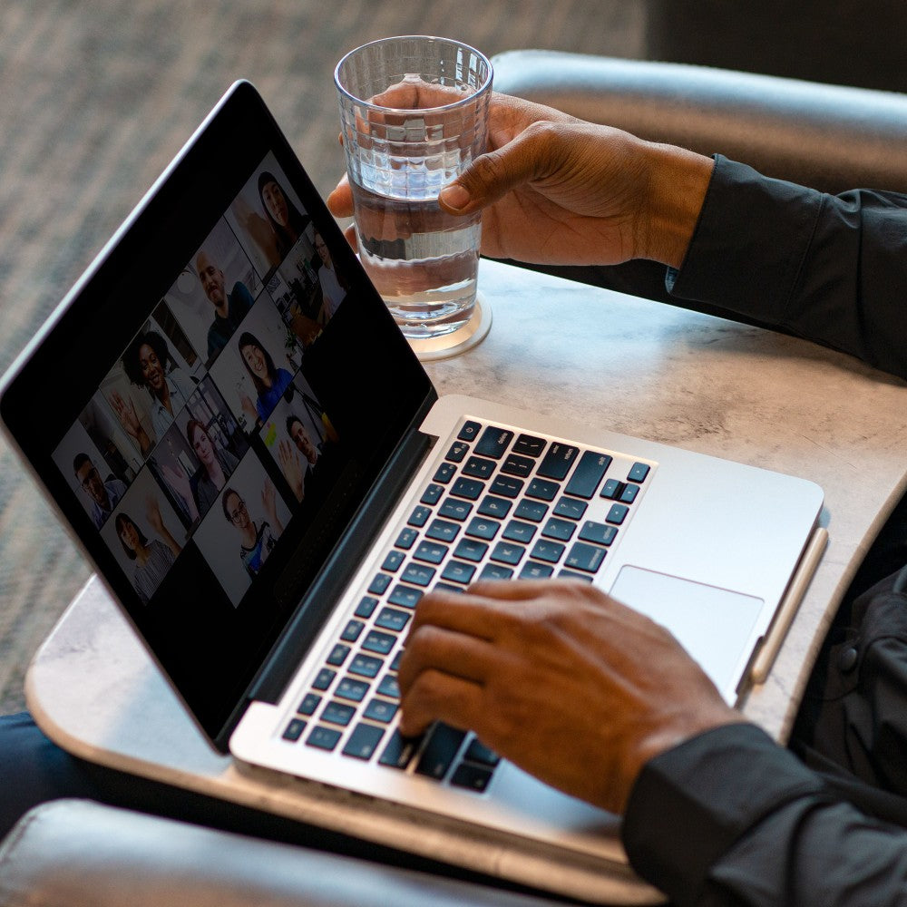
Prompt: i need the depth for the black keyboard key at (x=439, y=751)
Answer in centimeters. Format: JSON
Response: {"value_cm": 86.7}

Prompt: Give me the depth of the laptop hinge at (x=339, y=564). Answer in centimeters. Format: JSON
Response: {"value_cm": 95.2}

